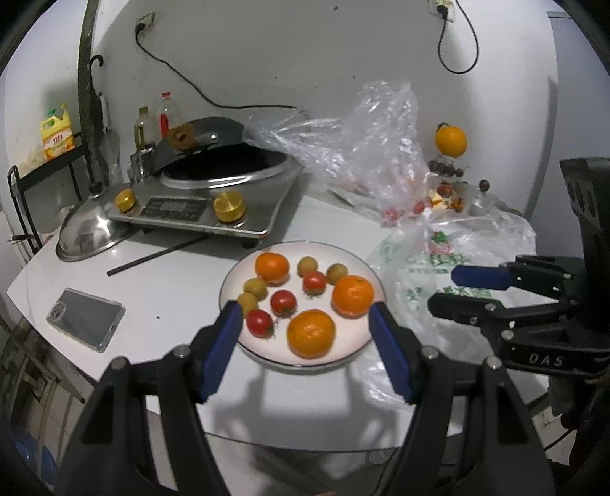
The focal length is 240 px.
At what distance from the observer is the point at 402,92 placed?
13.67 inches

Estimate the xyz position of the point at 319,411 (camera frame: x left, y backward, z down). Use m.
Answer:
(-0.014, -0.164, 0.141)

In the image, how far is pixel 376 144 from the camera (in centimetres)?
36.8

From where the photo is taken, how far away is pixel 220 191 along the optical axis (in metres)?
0.334

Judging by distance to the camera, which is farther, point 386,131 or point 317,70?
point 317,70

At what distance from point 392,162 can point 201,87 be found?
62.3cm

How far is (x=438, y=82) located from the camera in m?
0.491

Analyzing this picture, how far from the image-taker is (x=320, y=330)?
0.612 feet

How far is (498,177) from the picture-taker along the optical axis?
620 mm

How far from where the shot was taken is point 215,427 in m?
0.143

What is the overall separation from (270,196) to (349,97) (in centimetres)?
47.3

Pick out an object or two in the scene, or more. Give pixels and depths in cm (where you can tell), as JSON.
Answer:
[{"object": "white desk", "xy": [159, 294], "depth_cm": 26.4}, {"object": "induction cooker", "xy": [213, 198]}]

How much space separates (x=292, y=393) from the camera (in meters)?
0.178

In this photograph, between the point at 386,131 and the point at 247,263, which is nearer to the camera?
the point at 247,263

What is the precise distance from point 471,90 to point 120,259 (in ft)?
3.343

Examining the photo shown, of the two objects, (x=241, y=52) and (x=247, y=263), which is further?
(x=241, y=52)

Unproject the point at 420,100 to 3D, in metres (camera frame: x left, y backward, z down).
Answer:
(-0.353, -0.539, -0.438)

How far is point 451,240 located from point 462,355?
19.6 cm
